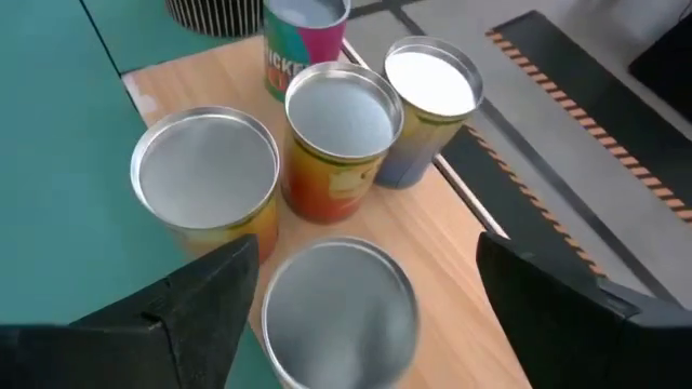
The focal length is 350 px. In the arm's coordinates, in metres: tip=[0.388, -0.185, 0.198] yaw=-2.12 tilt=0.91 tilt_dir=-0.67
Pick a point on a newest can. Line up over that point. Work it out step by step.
Newest can: pixel (340, 313)
Where the gripper would land: (351, 294)
Error right in the picture ≈ -0.005 m
Error up in the picture ≈ -0.008 m
Picture right, in the arm's axes = (cos(yaw), sin(yaw)) = (cos(-2.12), sin(-2.12)) = (-0.522, -0.853)
Picture up, in the arm's axes = (-sin(yaw), cos(yaw)) = (0.853, -0.522)
Move = error right × picture right + error up × picture up = -0.005 × (-0.522, -0.853) + (-0.008) × (0.853, -0.522) = (-0.004, 0.008) m
New position = tip + move = (0.388, -0.185) + (-0.004, 0.008) = (0.384, -0.177) m
Length of the move = √((-0.004)² + 0.008²) = 0.009 m
Lined up already (within 0.02 m)? 0.009 < 0.02, so yes
